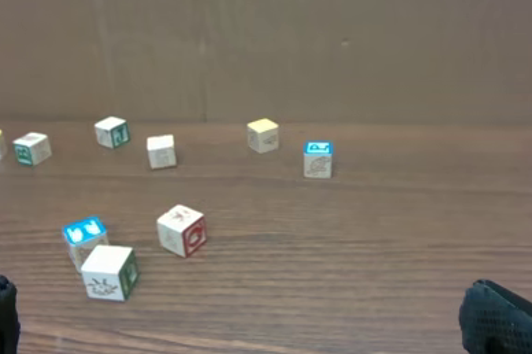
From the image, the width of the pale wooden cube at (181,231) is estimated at 4.6 centimeters.
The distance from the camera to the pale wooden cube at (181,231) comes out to 37.5 centimeters.
